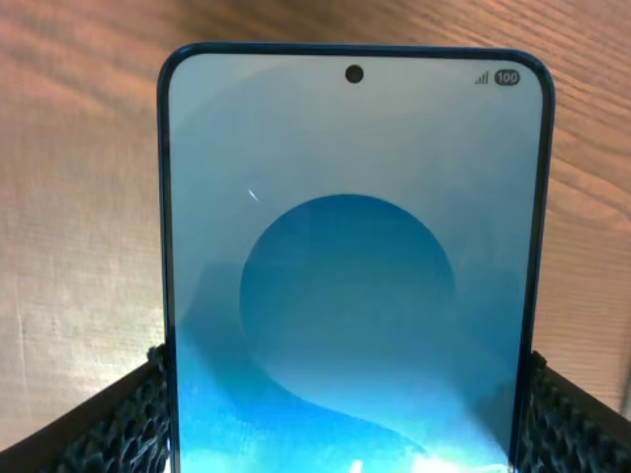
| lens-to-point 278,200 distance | 81 millimeters |
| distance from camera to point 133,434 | 80 millimeters |
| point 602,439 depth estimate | 60 millimeters |
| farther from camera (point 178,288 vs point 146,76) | point 146,76 |
